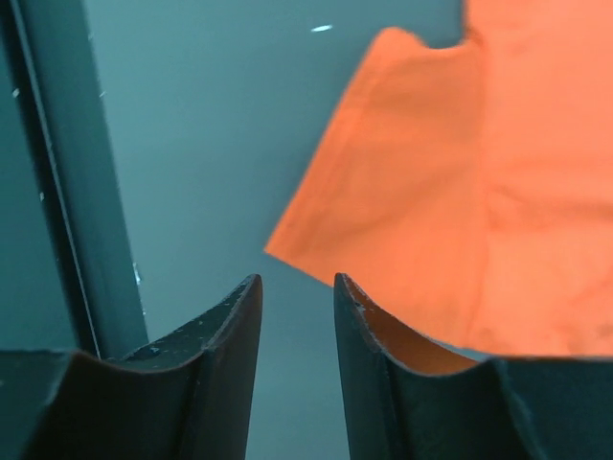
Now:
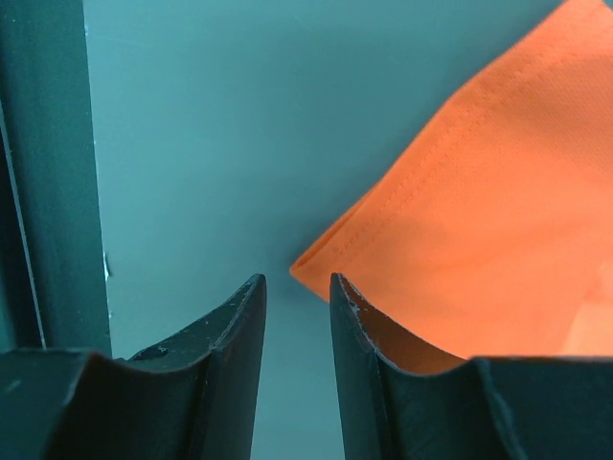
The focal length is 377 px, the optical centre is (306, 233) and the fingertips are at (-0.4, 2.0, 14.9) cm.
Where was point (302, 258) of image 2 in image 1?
[271, 238]
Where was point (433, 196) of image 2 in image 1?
[348, 174]
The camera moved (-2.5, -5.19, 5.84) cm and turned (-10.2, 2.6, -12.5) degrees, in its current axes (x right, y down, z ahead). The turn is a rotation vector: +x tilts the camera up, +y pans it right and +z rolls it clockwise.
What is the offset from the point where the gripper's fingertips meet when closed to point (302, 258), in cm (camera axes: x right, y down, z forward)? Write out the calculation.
Same point in image 1: (271, 238)
Lens distortion: small
Corrected for the turn = (271, 238) rotated by (10.2, -2.6, 12.5) degrees = (260, 161)
Shift in y = 161 - 258 = -97 px
Pixels from centre = 161 - 233 = -72 px
Depth = (focal length * move down - pixels from centre * move ahead) / shift = (377 * (-5.19) - (-72) * 5.84) / (-97) = (-1956.63 - (-420.48)) / (-97) = -1536.15 / (-97) = 15.8 cm
Right of the camera = (x - centre x) * depth / focal length = (302 - 306) * 15.8 / 377 = -0.2 cm
Down from the camera = (y - centre y) * depth / focal length = (258 - 233) * 15.8 / 377 = 1.0 cm
From the fingertips = (right, down, depth) - fingertips = (-0.2, 1.0, 15.8) - (-0.4, 2.0, 14.9) = (0.2, -1.0, 0.9) cm
Between the fingers? maybe
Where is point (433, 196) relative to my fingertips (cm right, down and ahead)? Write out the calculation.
Same point in image 1: (348, 174)
Lens distortion: small
Corrected for the turn = (348, 174) rotated by (10.2, -2.6, 12.5) degrees = (352, 113)
Shift in y = 113 - 196 = -83 px
Pixels from centre = 113 - 233 = -120 px
Depth = (focal length * move down - pixels from centre * move ahead) / shift = (377 * (-5.19) - (-120) * 5.84) / (-83) = (-1956.63 - (-700.8)) / (-83) = -1255.83 / (-83) = 15.1 cm
Right of the camera = (x - centre x) * depth / focal length = (433 - 306) * 15.1 / 377 = 5.1 cm
Down from the camera = (y - centre y) * depth / focal length = (196 - 233) * 15.1 / 377 = -1.5 cm
From the fingertips = (right, down, depth) - fingertips = (5.1, -1.5, 15.1) - (-0.4, 2.0, 14.9) = (5.5, -3.5, 0.2) cm
Between the fingers? no
